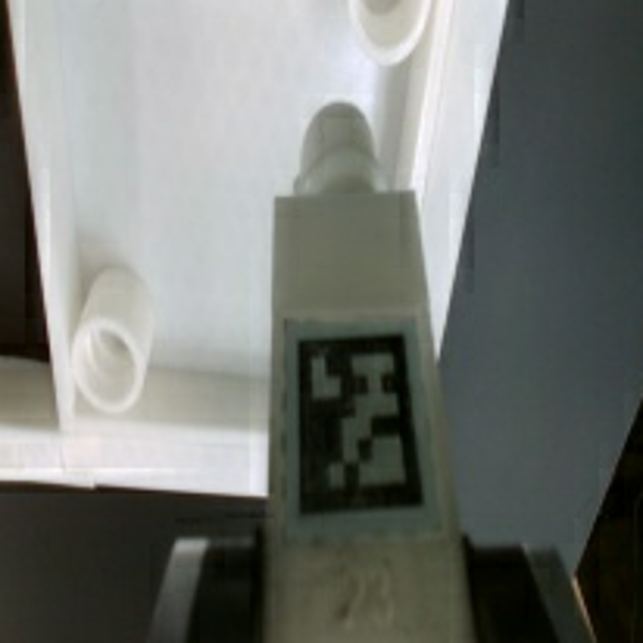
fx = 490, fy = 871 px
Query: Which is the more faraway one, the spot at pixel 541,419 or the round socket at 113,338?
Result: the spot at pixel 541,419
Query: Are the camera and the spot at pixel 60,7 less than 0.1 metres apart?
Result: nope
Query: how far apart the round socket at 113,338 and the spot at pixel 332,45
[meters]
Result: about 0.139 metres
Query: Checking: how far is the spot at pixel 232,166 from the spot at pixel 500,176 in meters?
Result: about 0.134 metres
